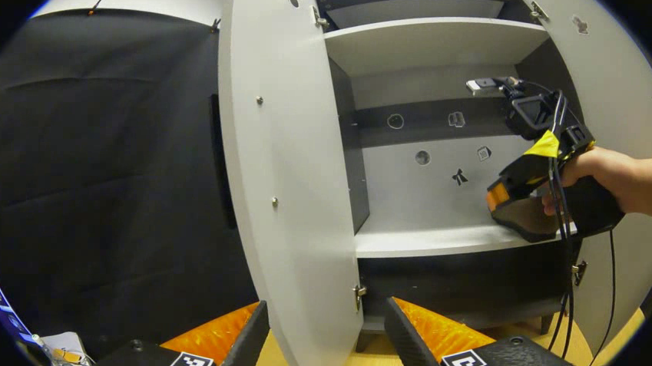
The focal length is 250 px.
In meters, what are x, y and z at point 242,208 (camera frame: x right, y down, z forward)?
(-0.059, 0.020, 0.164)

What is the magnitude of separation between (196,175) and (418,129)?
726mm

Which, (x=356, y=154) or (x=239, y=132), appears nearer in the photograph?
(x=239, y=132)

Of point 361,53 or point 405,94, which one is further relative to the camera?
point 405,94

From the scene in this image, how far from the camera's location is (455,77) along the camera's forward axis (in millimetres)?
567

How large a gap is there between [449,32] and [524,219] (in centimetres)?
45.2

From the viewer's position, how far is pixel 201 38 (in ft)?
2.657

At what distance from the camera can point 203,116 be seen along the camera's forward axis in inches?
32.24

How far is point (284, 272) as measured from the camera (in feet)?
0.647

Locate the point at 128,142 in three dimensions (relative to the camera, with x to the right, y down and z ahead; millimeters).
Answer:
(-623, -158, 580)

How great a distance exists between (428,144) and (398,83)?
218 mm

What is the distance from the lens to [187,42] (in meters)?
0.753

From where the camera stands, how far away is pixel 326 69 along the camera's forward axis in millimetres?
389

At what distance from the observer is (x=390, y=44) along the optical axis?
18.30 inches

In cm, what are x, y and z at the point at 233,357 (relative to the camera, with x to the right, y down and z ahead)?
(-4.0, 8.2, 7.2)

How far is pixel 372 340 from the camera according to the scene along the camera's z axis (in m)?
0.495

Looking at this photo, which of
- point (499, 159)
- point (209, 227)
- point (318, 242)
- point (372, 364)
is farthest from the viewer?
point (209, 227)

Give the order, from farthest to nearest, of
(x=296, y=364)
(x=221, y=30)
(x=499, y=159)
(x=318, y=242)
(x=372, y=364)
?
1. (x=499, y=159)
2. (x=372, y=364)
3. (x=318, y=242)
4. (x=296, y=364)
5. (x=221, y=30)

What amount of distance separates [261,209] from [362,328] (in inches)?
16.19

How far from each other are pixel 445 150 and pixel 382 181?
19.9cm

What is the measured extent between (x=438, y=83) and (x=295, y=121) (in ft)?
1.774

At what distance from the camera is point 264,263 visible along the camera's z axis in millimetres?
172

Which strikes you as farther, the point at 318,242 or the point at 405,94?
the point at 405,94
